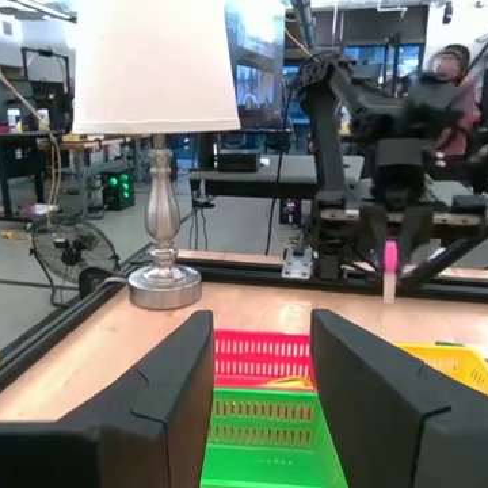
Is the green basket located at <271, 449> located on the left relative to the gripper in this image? no
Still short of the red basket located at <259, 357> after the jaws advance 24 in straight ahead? no
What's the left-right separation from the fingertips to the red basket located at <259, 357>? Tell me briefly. My estimate is 1.6 in right.
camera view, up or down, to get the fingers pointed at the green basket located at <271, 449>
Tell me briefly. Direction: down.
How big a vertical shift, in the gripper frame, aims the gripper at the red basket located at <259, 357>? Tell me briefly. About 9.9 in down.
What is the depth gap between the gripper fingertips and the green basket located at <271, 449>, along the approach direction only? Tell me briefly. Around 8.9 in to go.
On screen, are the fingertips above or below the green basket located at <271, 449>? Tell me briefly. In the picture, the fingertips are above the green basket located at <271, 449>.
